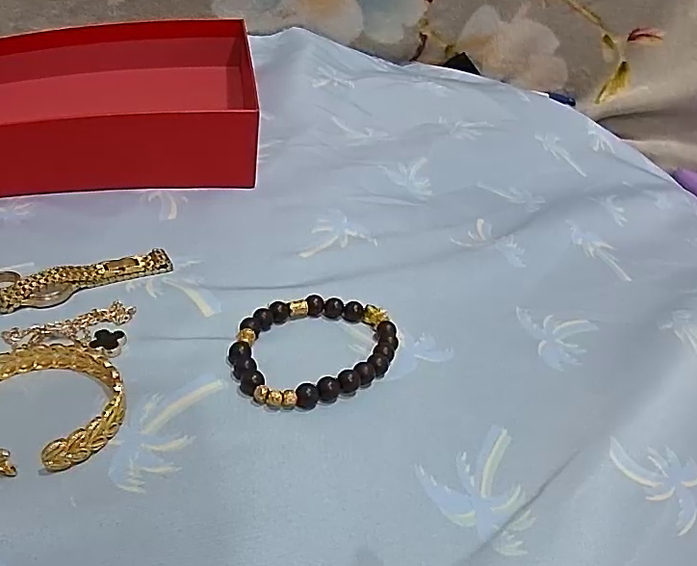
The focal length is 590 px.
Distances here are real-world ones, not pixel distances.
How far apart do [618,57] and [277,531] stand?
646mm

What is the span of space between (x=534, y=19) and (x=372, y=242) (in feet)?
1.409

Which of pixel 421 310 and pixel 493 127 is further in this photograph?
pixel 493 127

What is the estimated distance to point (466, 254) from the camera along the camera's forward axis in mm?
310

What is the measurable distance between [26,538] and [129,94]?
1.335 feet

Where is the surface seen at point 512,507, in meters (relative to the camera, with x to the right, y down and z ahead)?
(0.053, 0.065, 0.169)

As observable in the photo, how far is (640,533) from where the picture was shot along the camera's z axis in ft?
0.554

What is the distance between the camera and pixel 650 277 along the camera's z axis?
0.348 meters

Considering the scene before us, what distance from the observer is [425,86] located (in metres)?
0.519

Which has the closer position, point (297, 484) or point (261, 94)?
point (297, 484)

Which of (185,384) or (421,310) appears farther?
(421,310)

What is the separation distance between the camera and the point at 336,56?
1.832 feet

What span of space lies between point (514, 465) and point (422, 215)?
19.0 cm

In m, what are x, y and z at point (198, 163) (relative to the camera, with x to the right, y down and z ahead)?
(-0.082, -0.071, 0.330)

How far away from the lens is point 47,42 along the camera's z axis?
1.544 feet

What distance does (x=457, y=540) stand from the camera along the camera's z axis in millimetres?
156

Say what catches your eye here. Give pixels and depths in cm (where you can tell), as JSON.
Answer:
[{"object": "gold watch", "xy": [81, 278], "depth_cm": 23.7}, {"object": "gold cuff bangle", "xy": [37, 409]}, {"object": "black bead bracelet", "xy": [316, 365]}, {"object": "black clover", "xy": [76, 332], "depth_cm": 21.0}, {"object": "pale blue sheet", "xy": [519, 510], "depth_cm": 16.9}]

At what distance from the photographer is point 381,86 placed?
0.511m
